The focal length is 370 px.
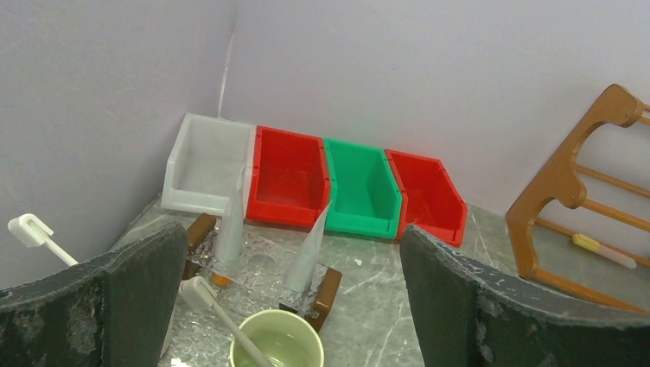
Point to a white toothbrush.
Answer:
(228, 318)

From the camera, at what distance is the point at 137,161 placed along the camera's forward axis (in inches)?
19.90

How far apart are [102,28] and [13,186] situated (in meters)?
0.172

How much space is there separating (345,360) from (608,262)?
632 millimetres

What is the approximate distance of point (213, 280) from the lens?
18.09 inches

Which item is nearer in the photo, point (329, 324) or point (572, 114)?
point (329, 324)

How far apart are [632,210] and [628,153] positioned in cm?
10.6

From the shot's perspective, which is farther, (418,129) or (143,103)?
(418,129)

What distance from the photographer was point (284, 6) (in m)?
0.667

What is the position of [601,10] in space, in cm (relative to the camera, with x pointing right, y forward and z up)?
(41.9, 58.3, 26.2)

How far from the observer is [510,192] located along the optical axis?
772 mm

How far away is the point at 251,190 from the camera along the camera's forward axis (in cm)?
54.3

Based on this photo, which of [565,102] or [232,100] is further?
[232,100]

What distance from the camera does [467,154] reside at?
2.445ft

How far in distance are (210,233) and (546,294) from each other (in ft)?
1.353

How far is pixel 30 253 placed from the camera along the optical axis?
356 millimetres

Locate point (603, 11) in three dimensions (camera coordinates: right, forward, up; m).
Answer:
(0.422, 0.583, 0.261)

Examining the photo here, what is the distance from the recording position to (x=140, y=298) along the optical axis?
10.5cm
